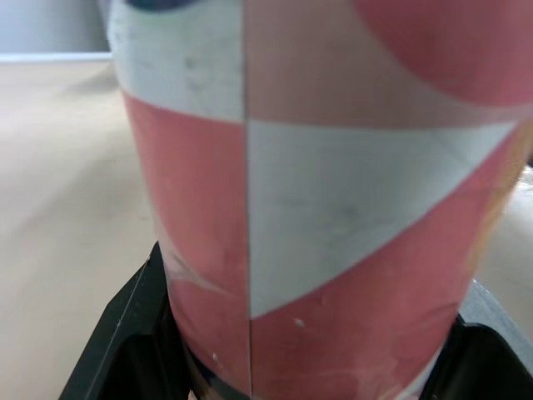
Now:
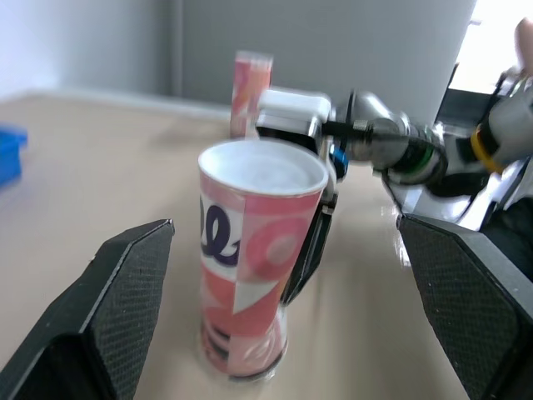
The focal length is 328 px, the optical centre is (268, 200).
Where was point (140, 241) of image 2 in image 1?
on the gripper
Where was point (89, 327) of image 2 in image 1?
on the gripper
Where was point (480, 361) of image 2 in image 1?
on the gripper
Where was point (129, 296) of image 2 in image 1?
on the gripper
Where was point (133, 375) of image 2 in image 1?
on the gripper
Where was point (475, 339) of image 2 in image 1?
on the gripper
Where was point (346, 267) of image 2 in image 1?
hidden
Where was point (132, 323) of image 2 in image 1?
on the gripper
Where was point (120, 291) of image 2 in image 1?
on the gripper
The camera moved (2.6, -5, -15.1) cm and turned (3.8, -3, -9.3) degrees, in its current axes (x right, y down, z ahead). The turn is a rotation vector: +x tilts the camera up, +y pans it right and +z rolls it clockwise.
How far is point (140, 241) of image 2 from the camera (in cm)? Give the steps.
Same point in image 1: it moves with the camera, so can't triangulate
Depth: about 7.9 cm
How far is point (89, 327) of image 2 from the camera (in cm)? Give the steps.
Same point in image 1: it moves with the camera, so can't triangulate
Depth: about 5.7 cm
